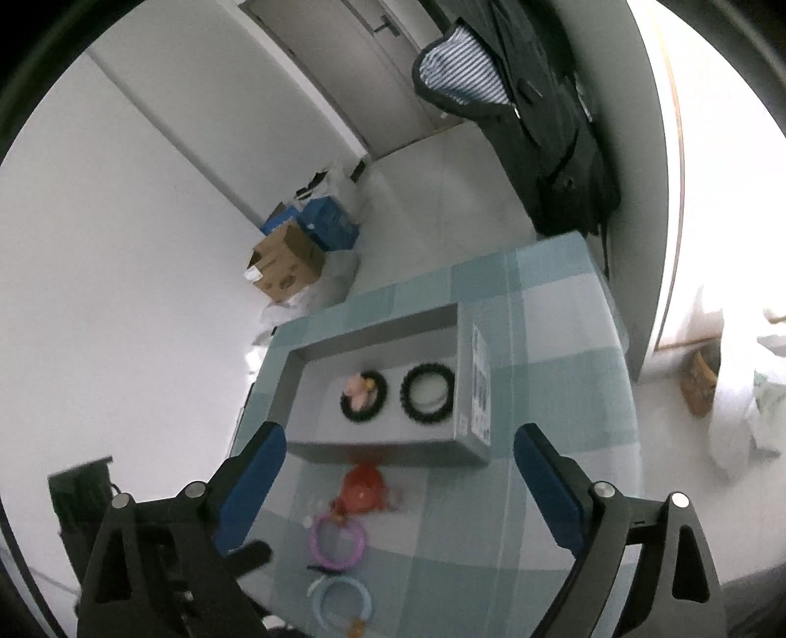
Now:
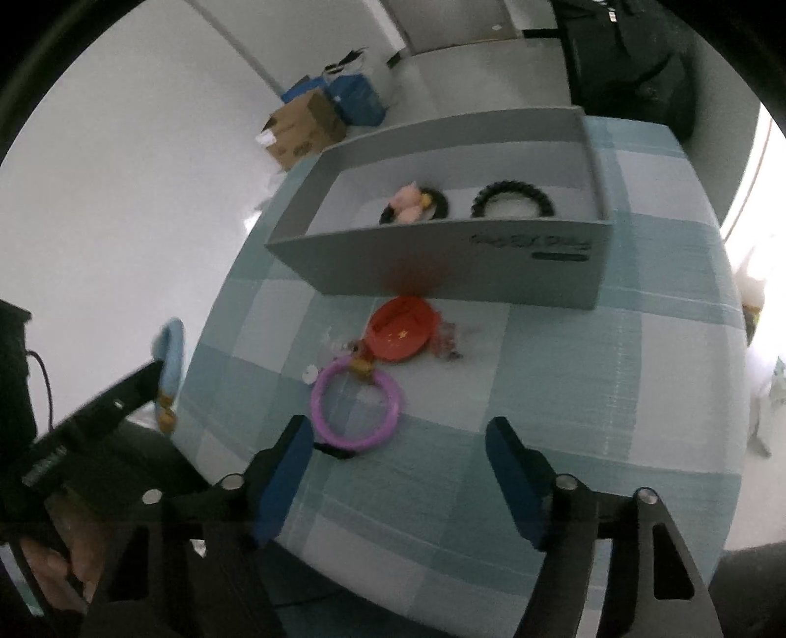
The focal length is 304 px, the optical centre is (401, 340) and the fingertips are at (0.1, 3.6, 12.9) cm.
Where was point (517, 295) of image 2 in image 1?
[432, 462]
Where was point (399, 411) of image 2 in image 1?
[365, 544]
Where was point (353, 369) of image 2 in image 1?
[333, 519]
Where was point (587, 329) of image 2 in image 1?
[484, 479]
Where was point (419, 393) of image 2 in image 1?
[376, 532]
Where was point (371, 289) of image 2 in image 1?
[340, 461]
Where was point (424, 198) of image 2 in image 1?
[368, 384]
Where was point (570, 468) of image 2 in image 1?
[475, 576]
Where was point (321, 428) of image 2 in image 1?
[318, 557]
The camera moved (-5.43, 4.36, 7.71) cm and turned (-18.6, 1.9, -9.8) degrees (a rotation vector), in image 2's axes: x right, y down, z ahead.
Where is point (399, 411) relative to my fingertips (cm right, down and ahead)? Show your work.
Match in image 1: (365, 544)
Lens distortion: too large to triangulate
Depth by eye ≈ 15.3 cm
Right of the camera = (x − centre x) × depth ÷ focal length = (399 − 401) × 15.3 ÷ 304 = -0.1 cm
Down from the camera = (y − centre y) × depth ÷ focal length = (411 − 340) × 15.3 ÷ 304 = 3.6 cm
Offset = (right, down, depth) − fingertips = (-0.1, 3.6, 15.3) − (0.1, 3.6, 12.9) = (-0.2, 0.0, 2.4) cm
Would the fingertips close on that exact spot? no
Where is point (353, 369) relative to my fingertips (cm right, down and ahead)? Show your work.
Match in image 1: (333, 519)
Lens distortion: too large to triangulate
Depth by eye ≈ 16.3 cm
Right of the camera = (x − centre x) × depth ÷ focal length = (353 − 401) × 16.3 ÷ 304 = -2.6 cm
Down from the camera = (y − centre y) × depth ÷ focal length = (369 − 340) × 16.3 ÷ 304 = 1.6 cm
Offset = (right, down, depth) − fingertips = (-2.6, 1.6, 16.3) − (0.1, 3.6, 12.9) = (-2.7, -2.0, 3.4) cm
Would the fingertips close on that exact spot? no
